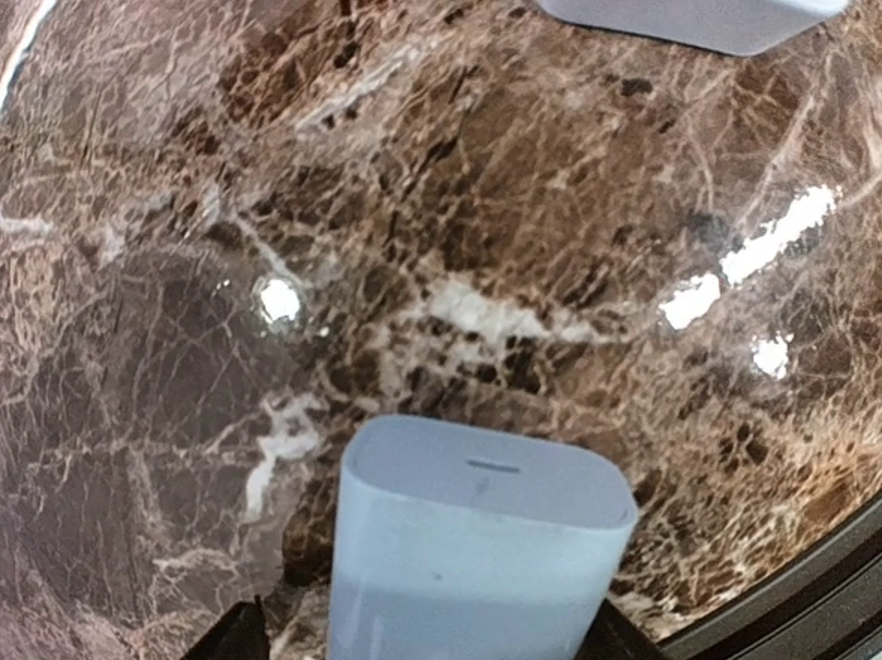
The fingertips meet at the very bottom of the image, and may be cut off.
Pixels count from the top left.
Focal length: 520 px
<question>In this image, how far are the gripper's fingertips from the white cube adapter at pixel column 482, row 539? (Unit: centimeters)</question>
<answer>The fingertips are 4.1 centimeters from the white cube adapter at pixel column 482, row 539.</answer>
